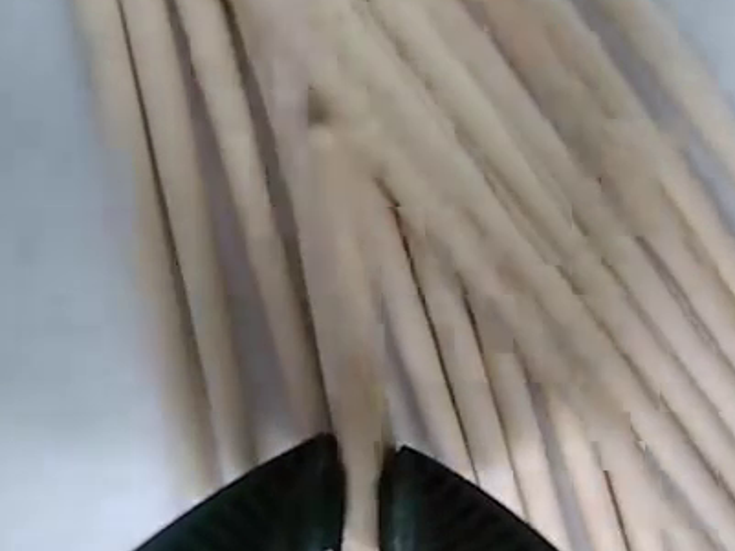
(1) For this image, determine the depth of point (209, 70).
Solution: Estimated at 11.4cm.
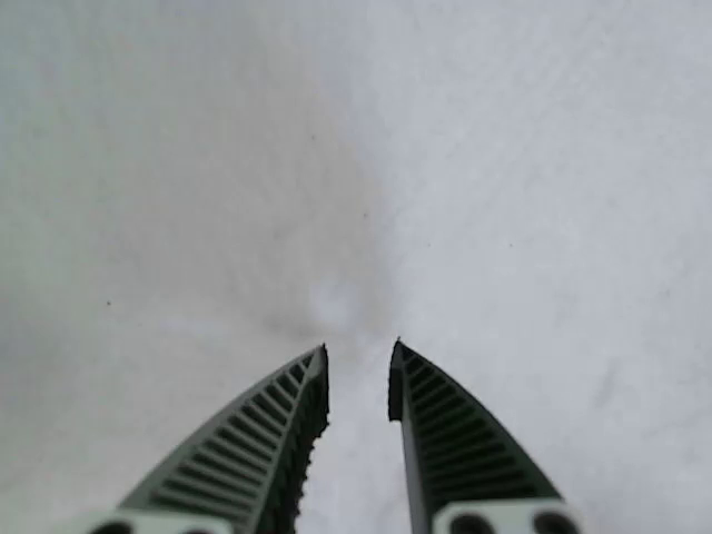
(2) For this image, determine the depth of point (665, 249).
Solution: Estimated at 14.7cm.
